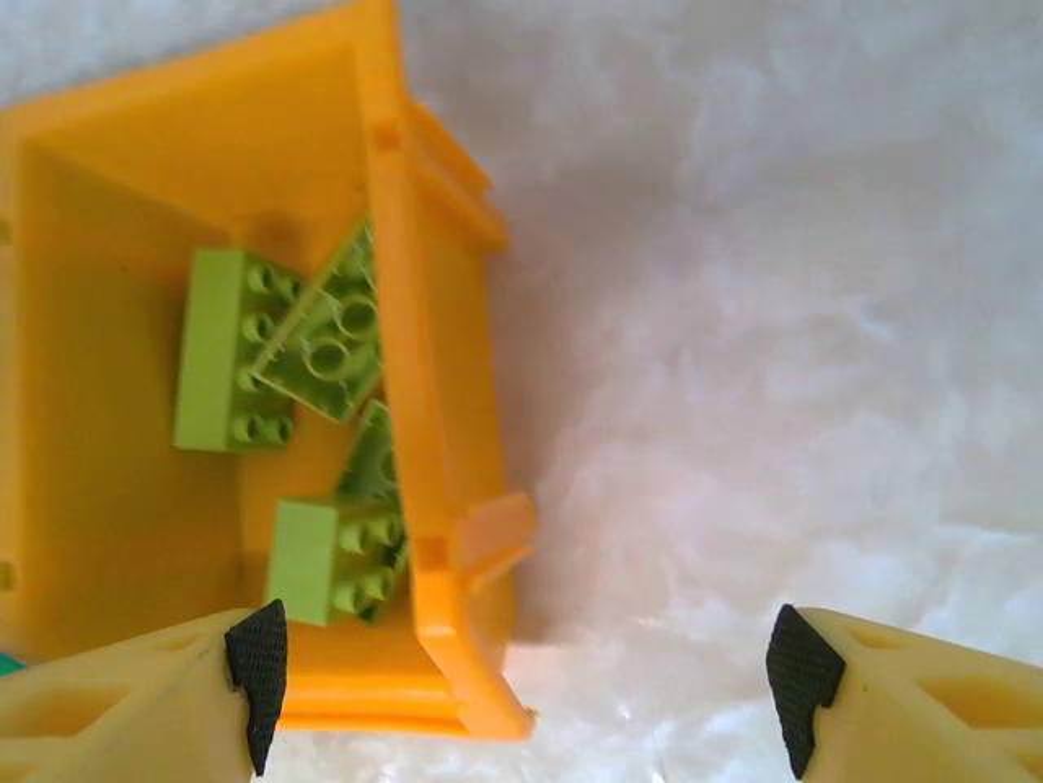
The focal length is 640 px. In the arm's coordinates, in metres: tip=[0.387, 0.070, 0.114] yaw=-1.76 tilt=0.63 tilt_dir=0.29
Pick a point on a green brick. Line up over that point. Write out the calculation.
Green brick: at (240, 294)
Spot straight below the gripper: (634, 549)
Offset right in the picture ≈ -0.116 m
Offset up in the picture ≈ 0.080 m
Picture right, in the arm's axes = (cos(yaw), sin(yaw)) = (cos(-1.76), sin(-1.76)) = (-0.188, -0.982)
Picture up, in the arm's axes = (-sin(yaw), cos(yaw)) = (0.982, -0.188)
Move = offset right × picture right + offset up × picture up = -0.116 × (-0.188, -0.982) + 0.080 × (0.982, -0.188) = (0.100, 0.099) m
Target = tip + move = (0.387, 0.070) + (0.100, 0.099) = (0.487, 0.169) m
Distance to move = √(0.100² + 0.099²) = 0.141 m
Lined up to begin with (within 0.02 m)? 0.141 ≥ 0.02, so no
